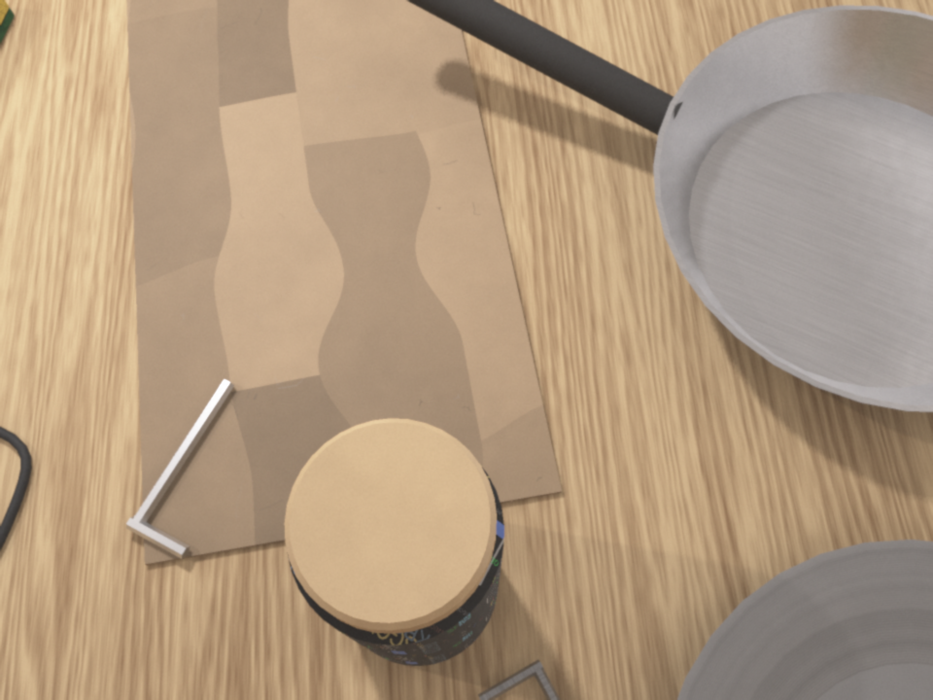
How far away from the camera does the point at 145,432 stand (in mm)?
451

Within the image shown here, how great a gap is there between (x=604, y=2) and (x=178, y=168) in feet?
0.924

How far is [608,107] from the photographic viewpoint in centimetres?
48.3

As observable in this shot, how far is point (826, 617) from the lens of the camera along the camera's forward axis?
1.317 feet

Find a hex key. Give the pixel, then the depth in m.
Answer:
(170, 473), 0.436 m

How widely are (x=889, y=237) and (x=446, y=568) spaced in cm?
34.3

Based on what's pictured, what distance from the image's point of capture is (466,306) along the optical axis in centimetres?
47.5

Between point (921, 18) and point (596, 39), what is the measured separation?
7.14 inches

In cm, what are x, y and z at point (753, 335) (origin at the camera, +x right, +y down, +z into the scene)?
(15.0, -0.7, 46.5)

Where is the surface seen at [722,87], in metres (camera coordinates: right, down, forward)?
(0.144, -0.147, 0.498)

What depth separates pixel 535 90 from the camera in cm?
53.3

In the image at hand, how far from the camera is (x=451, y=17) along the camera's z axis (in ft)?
1.574

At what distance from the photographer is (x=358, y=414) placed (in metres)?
0.453

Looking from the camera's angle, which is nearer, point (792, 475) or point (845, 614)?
point (845, 614)

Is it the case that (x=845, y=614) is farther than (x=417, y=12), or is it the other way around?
(x=417, y=12)

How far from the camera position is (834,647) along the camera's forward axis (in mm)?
401

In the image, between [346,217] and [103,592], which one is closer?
[103,592]

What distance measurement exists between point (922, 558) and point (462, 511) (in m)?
0.245
